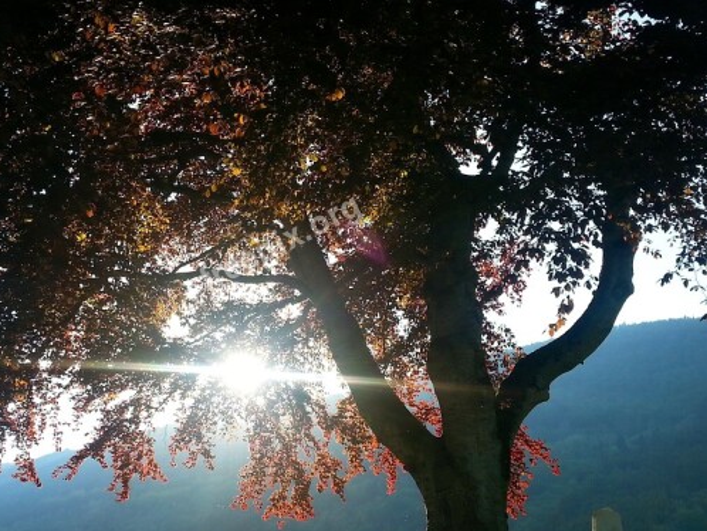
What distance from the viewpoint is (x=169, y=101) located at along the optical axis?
417 inches

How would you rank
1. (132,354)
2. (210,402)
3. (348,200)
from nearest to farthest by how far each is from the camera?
1. (348,200)
2. (132,354)
3. (210,402)

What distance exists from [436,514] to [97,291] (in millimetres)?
6384

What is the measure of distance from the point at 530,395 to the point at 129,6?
27.5 feet

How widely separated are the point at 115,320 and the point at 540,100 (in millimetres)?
7708

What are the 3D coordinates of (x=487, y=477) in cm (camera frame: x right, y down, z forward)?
(207, 329, 1164)

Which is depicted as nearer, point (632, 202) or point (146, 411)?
point (632, 202)

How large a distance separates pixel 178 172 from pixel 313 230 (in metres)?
2.62

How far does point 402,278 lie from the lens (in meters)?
14.1

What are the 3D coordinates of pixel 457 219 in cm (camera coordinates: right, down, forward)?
(169, -75, 1238)

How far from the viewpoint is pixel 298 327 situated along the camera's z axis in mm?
17062

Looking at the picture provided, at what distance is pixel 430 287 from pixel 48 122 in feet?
22.2

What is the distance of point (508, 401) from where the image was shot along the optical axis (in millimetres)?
12365

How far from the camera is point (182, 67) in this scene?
8.81 meters

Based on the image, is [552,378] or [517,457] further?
[517,457]

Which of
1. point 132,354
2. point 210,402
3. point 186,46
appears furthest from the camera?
point 210,402

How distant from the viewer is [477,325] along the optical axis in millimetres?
12698

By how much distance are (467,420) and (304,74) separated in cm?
613

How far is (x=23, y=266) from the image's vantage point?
10.7m

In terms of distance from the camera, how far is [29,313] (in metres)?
11.1

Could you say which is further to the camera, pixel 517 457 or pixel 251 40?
pixel 517 457

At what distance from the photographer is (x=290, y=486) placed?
1794cm

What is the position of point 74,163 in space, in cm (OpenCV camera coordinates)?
(-388, -141, 1025)
